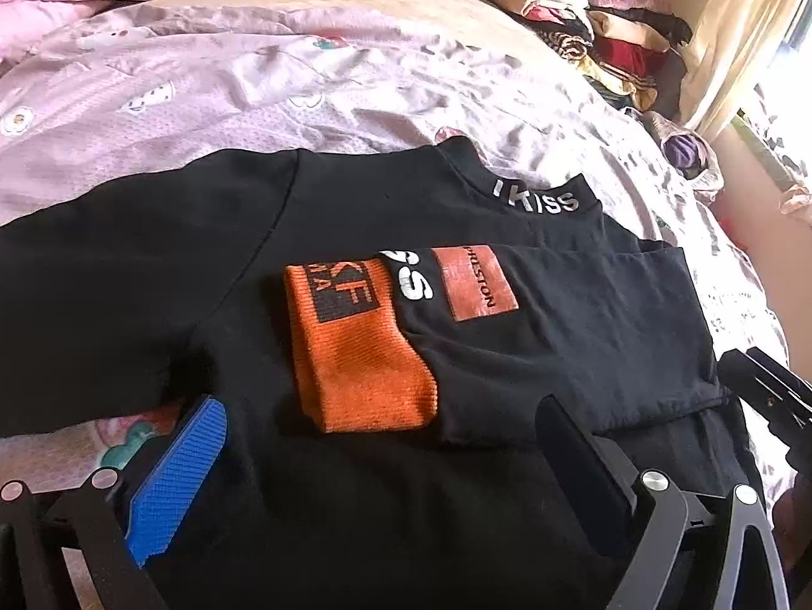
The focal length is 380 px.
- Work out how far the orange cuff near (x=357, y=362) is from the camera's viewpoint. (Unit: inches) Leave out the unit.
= 6.4
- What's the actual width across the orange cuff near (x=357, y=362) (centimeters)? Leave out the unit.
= 5.2
